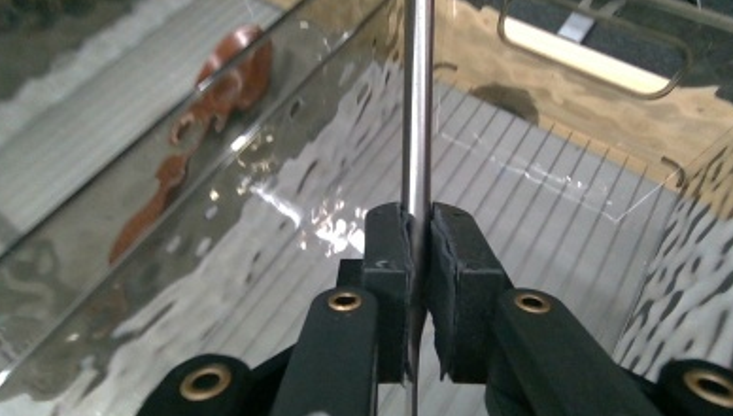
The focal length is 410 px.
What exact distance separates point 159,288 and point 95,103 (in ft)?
0.577

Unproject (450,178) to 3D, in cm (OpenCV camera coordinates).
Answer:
(4.3, -1.5, 20.9)

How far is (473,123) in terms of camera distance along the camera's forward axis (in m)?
0.226

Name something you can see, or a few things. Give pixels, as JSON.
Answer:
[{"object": "thin metal utensil", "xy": [418, 93]}]

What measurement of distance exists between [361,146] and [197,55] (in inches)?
5.34

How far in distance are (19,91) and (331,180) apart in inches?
7.91

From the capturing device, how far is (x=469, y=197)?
205 mm

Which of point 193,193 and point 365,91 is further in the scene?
point 365,91

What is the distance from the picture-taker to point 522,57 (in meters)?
0.210

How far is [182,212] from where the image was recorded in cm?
13.3

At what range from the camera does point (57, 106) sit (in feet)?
0.836

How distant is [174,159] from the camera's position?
157 mm

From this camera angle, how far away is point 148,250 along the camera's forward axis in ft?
0.419

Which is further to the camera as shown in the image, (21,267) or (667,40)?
(667,40)

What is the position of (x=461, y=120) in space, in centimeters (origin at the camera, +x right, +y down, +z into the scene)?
(5.3, -4.9, 22.8)

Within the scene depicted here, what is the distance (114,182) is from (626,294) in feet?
0.682

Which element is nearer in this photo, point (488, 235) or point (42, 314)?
point (42, 314)

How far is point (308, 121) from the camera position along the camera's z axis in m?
0.168
